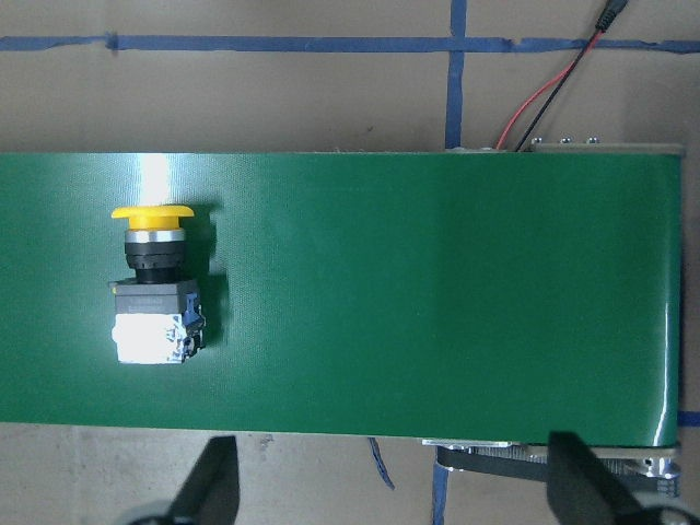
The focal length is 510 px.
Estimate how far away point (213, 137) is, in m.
0.35
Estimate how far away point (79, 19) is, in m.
0.35
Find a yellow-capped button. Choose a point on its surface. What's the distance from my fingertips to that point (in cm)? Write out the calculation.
Where the fingertips would meet: at (389, 445), depth ≈ 16.0 cm
Yellow-capped button: at (144, 218), depth ≈ 25.4 cm
Forward = object depth - fingertip depth = 25.4 - 16.0 = 9.4 cm
Right of the fingertips ≈ -11.5 cm
Down from the fingertips ≈ -8.0 cm
Total distance = √(forward² + right² + down²) = √(9.4² + (-11.5)² + (-8.0)²) = 16.9 cm
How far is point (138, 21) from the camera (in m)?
0.35
